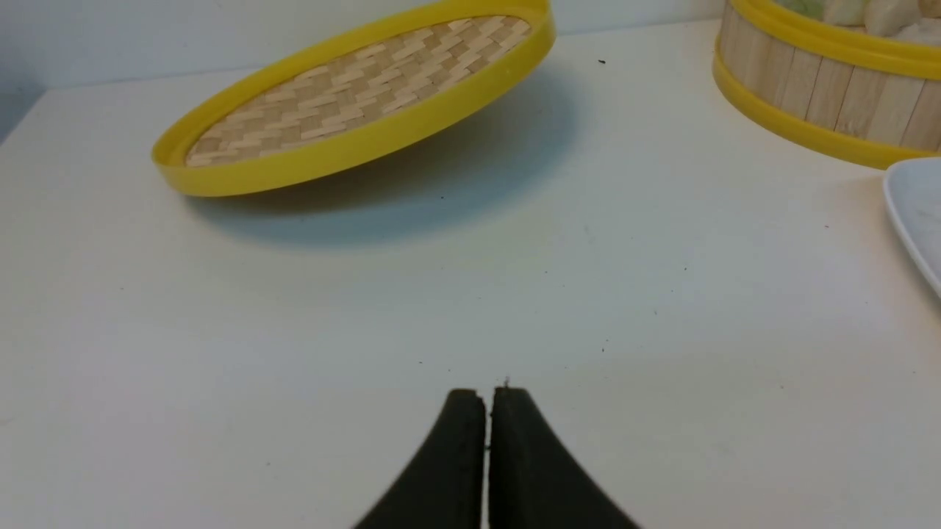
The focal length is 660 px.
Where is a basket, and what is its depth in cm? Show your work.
Location: (838, 87)
Edge pixels: (812, 148), (846, 29)
Size in pixels = sqrt((846 - 812)**2 + (148 - 29)**2) = 124 px
Physical size ~ 7.2 cm
Distance from the camera = focal length * physical size / size in pixels = 660 * 7.2 / 124 = 38.3 cm
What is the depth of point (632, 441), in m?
0.266
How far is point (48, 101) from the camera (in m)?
0.549
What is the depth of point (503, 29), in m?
0.441
